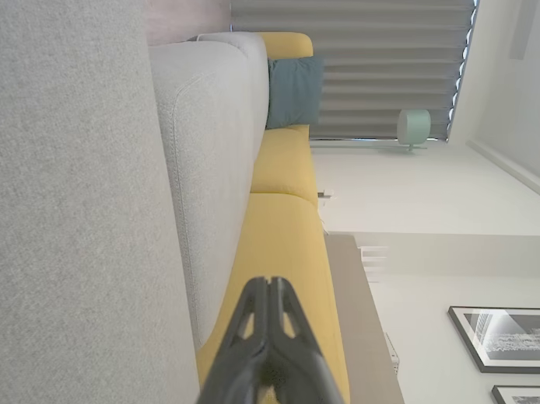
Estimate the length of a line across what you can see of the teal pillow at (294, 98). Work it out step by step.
Actual size ≈ 43.1 cm
Endpoints: (294, 123), (295, 58)
Size in pixels = √((295 - 294)² + (123 - 58)²) = 65 px
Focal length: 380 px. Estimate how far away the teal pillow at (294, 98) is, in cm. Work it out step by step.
Depth = focal length · actual size / size in pixels = 380 · 43.1 / 65 = 252.0 cm
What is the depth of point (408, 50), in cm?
330.4
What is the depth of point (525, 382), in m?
1.56
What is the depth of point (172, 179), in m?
0.61
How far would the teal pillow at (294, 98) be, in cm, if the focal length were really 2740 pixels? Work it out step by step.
Depth = focal length · actual size / size in pixels = 2740 · 43.1 / 65 = 1816.8 cm
